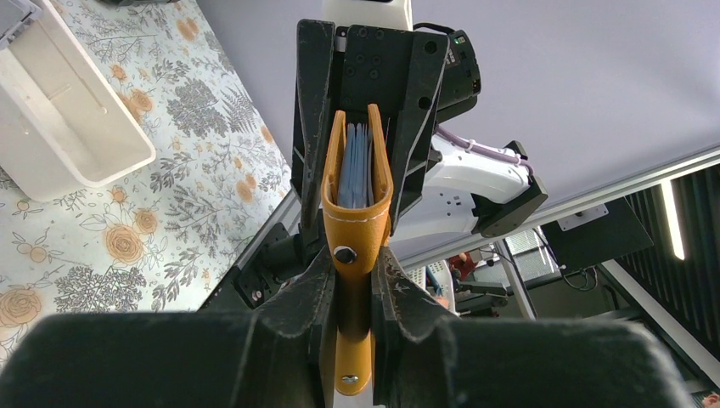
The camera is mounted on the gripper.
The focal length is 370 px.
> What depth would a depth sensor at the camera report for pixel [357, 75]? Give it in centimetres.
The distance from the camera to pixel [357, 75] is 22.3 cm.
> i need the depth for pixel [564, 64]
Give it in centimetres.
The estimated depth of pixel [564, 64] from the camera is 71.6 cm.
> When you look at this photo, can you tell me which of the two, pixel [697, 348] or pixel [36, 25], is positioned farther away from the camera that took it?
Between pixel [697, 348] and pixel [36, 25], the more distant from the lens is pixel [697, 348].
